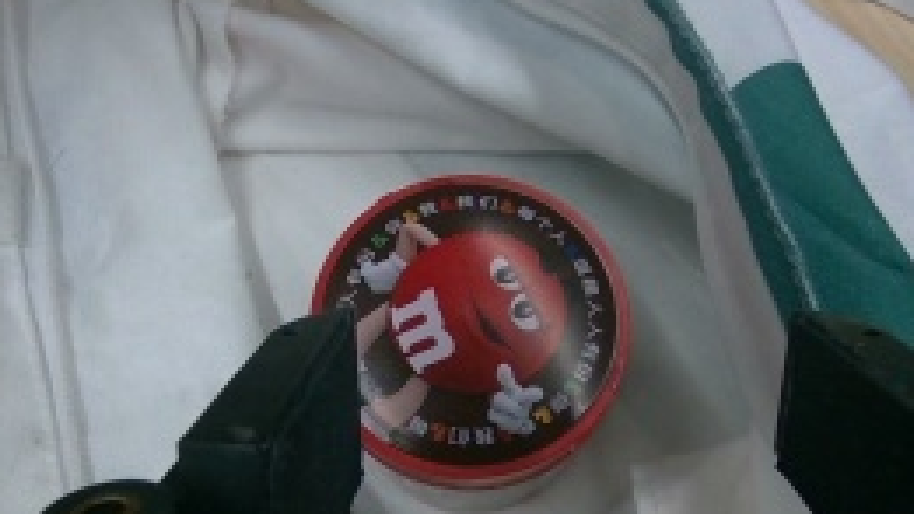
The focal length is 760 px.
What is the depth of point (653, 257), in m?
0.237
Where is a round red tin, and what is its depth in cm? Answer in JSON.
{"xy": [474, 270], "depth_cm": 15.3}
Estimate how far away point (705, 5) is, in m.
0.199
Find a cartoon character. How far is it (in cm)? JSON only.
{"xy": [474, 316], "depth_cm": 14.9}
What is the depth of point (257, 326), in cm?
21.1
